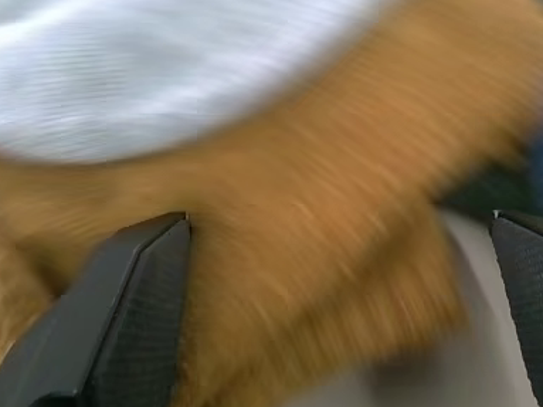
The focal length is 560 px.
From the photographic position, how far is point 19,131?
0.095 m

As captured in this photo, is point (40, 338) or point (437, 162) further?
point (437, 162)

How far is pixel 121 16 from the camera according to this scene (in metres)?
0.108

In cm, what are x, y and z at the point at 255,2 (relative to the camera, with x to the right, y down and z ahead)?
(-0.3, -4.2, 11.5)

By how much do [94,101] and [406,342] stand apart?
0.227 feet

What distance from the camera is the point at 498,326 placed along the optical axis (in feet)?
0.326

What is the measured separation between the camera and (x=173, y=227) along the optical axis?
0.094m

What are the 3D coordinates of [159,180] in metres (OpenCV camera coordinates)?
(-0.020, -0.004, 0.100)

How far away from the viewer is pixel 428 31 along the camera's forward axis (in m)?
0.121

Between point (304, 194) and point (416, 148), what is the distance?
0.078 ft

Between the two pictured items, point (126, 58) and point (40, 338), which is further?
point (126, 58)

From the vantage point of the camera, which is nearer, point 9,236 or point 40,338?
point 40,338

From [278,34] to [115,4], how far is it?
33mm

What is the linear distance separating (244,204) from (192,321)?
0.071ft

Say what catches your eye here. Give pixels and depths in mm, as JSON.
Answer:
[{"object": "yellow sock", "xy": [258, 210], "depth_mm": 98}]

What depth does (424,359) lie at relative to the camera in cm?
9.7

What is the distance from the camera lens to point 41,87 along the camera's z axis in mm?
100

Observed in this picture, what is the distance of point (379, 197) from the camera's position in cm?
9.8
